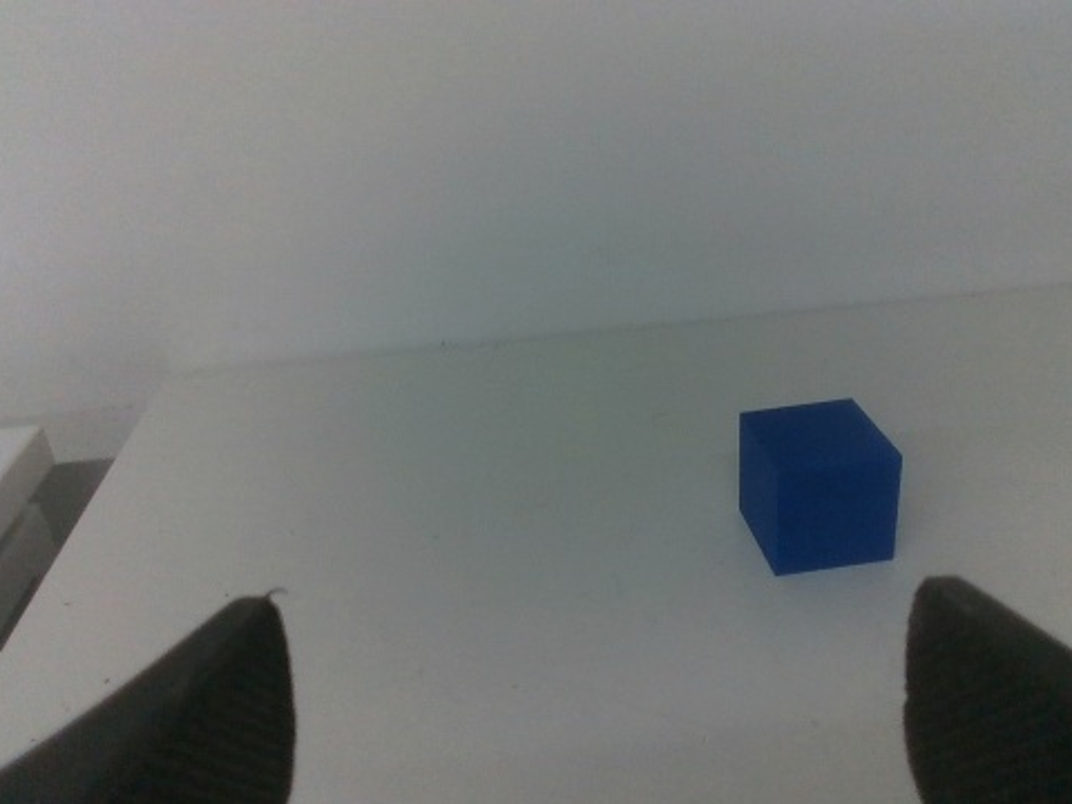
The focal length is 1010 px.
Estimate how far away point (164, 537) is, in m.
0.47
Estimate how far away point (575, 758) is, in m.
0.34
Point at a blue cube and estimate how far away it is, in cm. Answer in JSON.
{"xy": [820, 461], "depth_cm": 38.9}
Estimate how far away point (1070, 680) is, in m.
0.09
